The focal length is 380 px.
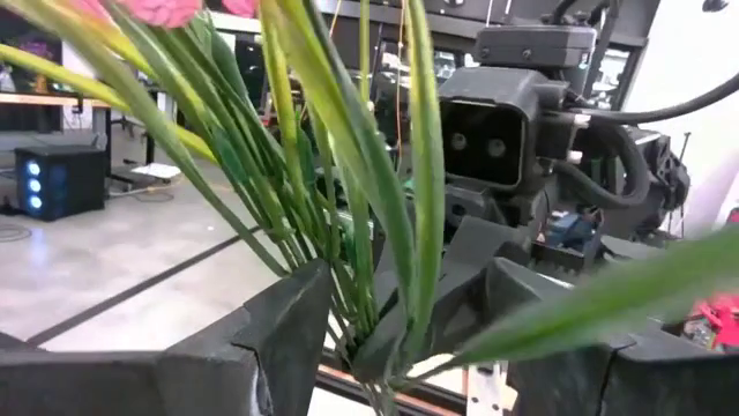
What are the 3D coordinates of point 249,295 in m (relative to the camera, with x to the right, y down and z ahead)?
(-0.739, 0.499, 2.234)

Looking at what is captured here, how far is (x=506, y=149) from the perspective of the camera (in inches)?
6.47

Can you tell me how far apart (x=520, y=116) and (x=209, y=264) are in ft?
8.633

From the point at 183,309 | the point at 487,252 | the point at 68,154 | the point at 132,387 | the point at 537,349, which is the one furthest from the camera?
the point at 68,154

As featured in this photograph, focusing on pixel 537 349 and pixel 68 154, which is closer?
pixel 537 349

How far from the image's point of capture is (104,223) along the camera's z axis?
2755mm

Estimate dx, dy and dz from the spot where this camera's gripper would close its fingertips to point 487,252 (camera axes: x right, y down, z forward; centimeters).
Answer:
(3.6, -0.3, 4.0)

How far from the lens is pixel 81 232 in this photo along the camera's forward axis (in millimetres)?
2560

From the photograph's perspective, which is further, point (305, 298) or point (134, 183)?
point (134, 183)

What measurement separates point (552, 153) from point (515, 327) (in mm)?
104

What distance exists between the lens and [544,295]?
0.079 m

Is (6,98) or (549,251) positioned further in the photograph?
(6,98)

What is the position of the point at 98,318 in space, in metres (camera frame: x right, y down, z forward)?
(-1.331, 0.516, 1.794)

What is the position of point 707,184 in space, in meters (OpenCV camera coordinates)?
(3.531, -0.291, 3.914)

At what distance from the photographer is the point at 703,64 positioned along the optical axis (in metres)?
3.904

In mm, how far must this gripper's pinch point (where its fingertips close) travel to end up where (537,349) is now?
41

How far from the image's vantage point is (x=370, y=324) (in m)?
0.132

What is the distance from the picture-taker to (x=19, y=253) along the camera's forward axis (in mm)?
2178

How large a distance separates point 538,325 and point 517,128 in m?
0.104

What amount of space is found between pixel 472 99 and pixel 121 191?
395.9cm

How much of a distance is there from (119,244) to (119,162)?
1733mm

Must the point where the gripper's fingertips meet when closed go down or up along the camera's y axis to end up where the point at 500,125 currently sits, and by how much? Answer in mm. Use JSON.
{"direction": "up", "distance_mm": 56}

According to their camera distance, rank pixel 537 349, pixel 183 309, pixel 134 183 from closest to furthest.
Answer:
pixel 537 349 < pixel 183 309 < pixel 134 183

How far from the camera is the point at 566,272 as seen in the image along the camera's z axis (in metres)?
0.150

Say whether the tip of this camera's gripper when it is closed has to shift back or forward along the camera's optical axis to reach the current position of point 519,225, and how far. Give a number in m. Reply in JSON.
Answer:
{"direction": "forward", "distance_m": 0.061}

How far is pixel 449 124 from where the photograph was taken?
17.3cm

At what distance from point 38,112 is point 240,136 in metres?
3.853
